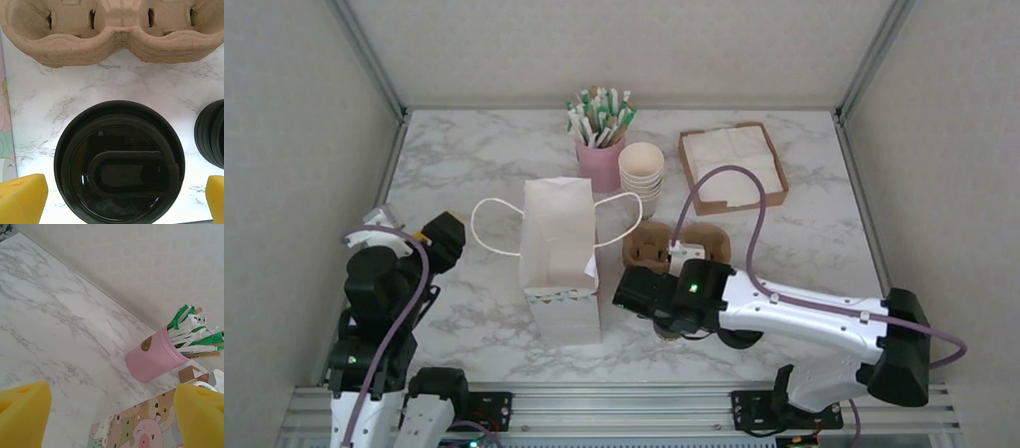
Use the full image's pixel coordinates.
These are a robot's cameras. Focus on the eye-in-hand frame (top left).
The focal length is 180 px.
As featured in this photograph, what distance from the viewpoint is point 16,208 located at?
7.2 centimetres

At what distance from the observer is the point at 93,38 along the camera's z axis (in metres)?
0.160

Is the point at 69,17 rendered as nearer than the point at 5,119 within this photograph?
Yes

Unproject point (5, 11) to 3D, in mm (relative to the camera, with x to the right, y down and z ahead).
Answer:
(-90, -86, 164)

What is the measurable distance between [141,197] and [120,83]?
0.154 meters

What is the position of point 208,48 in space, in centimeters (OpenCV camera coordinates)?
(8.5, -5.6, 15.6)

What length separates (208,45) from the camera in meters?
0.153

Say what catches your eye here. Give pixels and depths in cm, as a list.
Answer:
- takeout coffee [118, 163]: 11.5 cm
- cardboard cup carrier [116, 28]: 15.9 cm

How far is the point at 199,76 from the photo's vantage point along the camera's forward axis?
0.231 meters

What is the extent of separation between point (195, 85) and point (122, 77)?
0.095m

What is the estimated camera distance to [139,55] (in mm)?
189

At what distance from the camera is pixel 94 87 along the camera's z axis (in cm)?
24.1

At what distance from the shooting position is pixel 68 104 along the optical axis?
0.795 ft

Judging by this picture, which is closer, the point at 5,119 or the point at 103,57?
the point at 103,57

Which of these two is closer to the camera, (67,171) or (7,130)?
(67,171)

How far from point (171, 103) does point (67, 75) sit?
0.140 meters

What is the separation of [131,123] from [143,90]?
0.408 feet

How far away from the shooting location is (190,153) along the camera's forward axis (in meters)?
0.228
